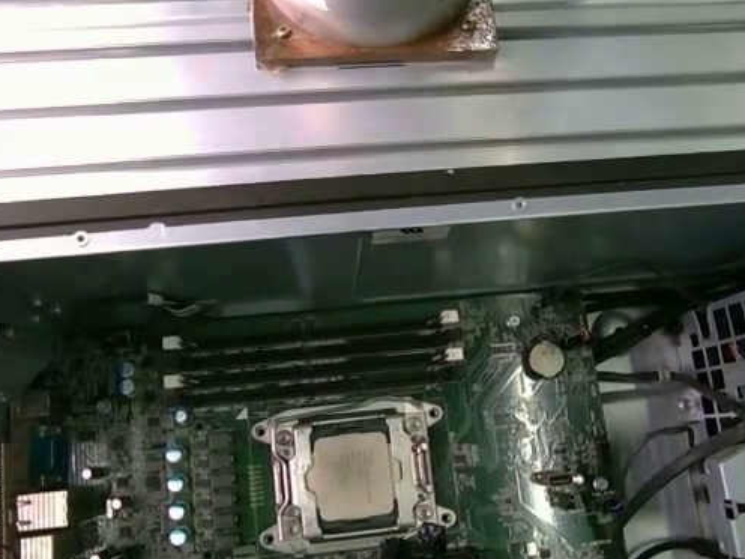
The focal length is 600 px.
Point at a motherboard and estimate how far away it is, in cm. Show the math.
Position in the image: (227, 466)
Edge pixels: (18, 509), (605, 443)
Size in the image = sqrt((605 - 18)**2 + (509 - 443)**2) = 591 px
Real size ~ 30.2 cm
Depth = focal length * real size / size in the image = 600 * 30.2 / 591 = 30.7 cm
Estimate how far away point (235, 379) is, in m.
0.323
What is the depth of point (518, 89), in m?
0.398
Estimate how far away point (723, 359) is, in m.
0.325
